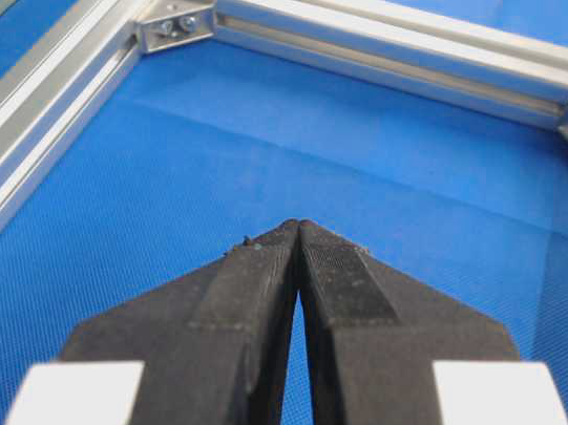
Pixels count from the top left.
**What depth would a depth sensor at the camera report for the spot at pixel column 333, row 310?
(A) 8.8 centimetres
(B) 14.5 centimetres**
(A) 8.8 centimetres

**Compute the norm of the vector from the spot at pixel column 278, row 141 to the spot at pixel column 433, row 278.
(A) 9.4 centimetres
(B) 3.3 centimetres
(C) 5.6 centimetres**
(A) 9.4 centimetres

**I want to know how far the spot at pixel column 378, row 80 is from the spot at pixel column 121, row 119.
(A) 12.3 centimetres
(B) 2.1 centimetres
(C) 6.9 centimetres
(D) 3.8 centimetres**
(A) 12.3 centimetres

